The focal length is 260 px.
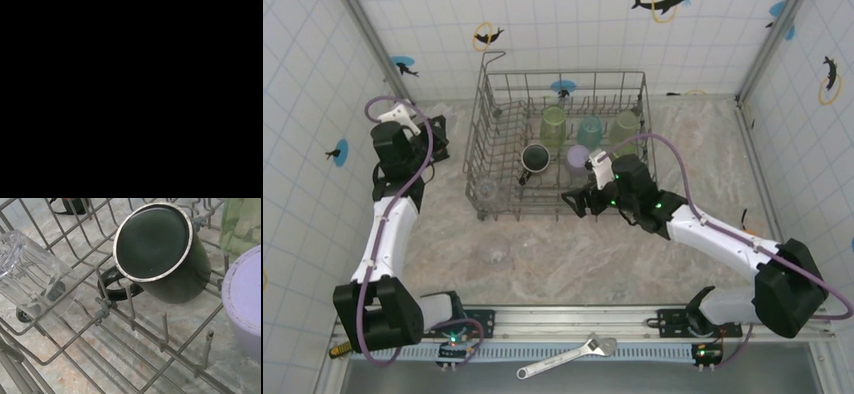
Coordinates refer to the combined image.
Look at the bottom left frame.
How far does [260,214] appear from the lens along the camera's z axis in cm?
26.0

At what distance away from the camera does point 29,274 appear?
0.941 feet

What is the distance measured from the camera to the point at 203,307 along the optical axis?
1.118ft

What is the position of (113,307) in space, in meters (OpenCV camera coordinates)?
(-0.021, 0.015, 0.324)

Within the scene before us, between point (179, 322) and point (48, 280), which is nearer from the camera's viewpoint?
point (48, 280)

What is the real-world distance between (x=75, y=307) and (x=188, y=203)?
281 millimetres

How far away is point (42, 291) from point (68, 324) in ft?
0.258

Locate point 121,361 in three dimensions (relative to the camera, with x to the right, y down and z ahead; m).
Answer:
(-0.011, 0.082, 0.315)

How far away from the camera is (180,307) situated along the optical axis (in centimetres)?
34.8

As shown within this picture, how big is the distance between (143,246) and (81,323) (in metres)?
0.162

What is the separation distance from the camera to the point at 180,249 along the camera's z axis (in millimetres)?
237

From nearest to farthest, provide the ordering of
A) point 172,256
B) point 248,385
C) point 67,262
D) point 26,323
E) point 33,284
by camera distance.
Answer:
1. point 172,256
2. point 248,385
3. point 33,284
4. point 26,323
5. point 67,262

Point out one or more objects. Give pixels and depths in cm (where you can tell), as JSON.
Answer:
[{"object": "clear tumbler", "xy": [26, 272]}, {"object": "black mug", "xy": [160, 252], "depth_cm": 24.7}]

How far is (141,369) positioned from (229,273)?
17.2cm

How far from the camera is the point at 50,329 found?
0.372 m

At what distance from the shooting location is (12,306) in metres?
0.420

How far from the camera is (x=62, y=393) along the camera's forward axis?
0.303 m
